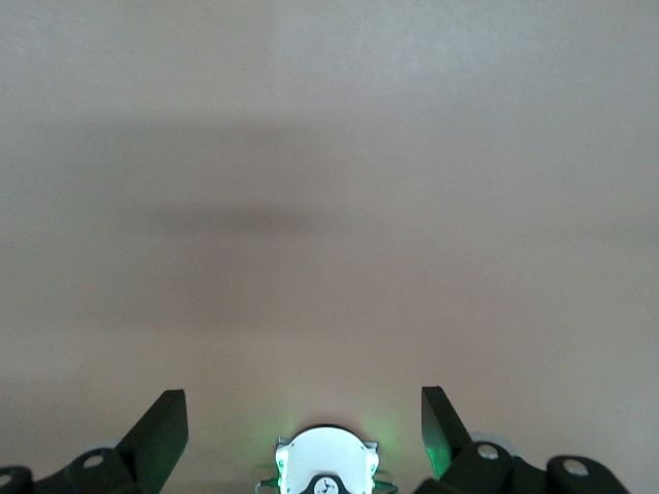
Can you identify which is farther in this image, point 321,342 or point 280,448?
point 280,448

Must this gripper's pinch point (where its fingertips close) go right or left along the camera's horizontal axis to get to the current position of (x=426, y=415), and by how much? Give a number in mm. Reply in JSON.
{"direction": "right", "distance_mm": 45}

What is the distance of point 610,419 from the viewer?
69.1 cm

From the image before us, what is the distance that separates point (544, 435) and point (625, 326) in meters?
0.246

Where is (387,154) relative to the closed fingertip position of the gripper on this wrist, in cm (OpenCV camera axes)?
(8.4, -18.3, 35.9)

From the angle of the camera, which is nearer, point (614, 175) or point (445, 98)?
point (445, 98)

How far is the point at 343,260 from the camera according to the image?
58.5cm

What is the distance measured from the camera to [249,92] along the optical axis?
496 millimetres

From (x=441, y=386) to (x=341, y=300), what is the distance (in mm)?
238

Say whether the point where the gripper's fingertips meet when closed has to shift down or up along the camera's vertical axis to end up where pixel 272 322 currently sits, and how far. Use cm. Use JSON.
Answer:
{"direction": "down", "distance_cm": 5.7}

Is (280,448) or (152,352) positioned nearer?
(152,352)

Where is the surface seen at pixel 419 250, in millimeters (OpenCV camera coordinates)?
(126, 3, 575)

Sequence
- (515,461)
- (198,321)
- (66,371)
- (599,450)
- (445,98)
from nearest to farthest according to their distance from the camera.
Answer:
(515,461), (445,98), (198,321), (66,371), (599,450)

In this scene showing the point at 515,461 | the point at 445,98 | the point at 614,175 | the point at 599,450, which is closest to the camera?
the point at 515,461

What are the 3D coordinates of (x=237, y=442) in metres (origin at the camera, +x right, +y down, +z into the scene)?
(-0.175, 0.358, 0.733)

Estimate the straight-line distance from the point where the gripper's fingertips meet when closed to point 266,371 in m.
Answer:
0.532

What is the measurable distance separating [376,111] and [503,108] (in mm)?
159

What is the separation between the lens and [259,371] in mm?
666

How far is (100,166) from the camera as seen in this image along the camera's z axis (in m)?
0.536

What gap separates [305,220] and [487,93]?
286 mm

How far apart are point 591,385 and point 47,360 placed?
0.915 meters

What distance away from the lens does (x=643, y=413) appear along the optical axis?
2.242ft

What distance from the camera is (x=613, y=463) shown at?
73.3 cm

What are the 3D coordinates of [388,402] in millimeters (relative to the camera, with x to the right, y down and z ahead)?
(98, 267, 688)

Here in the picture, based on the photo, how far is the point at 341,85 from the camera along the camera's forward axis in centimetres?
49.1

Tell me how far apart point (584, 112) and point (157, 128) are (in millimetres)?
546

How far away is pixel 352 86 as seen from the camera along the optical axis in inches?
19.34
